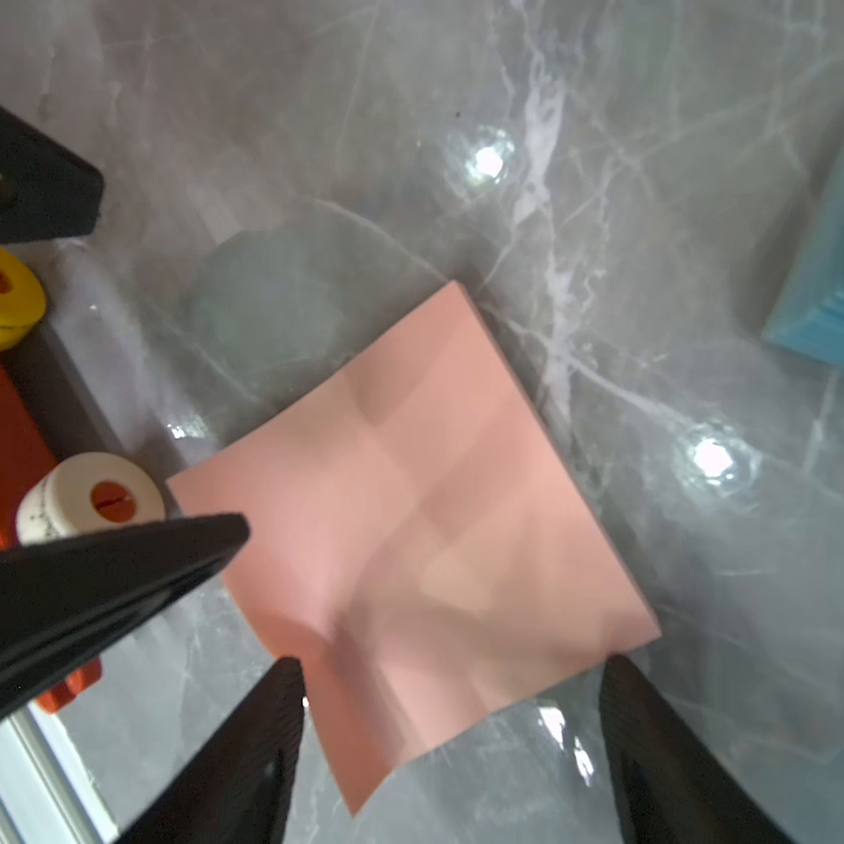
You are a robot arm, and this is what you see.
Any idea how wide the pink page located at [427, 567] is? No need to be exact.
8 cm
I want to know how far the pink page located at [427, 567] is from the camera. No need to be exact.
11 cm
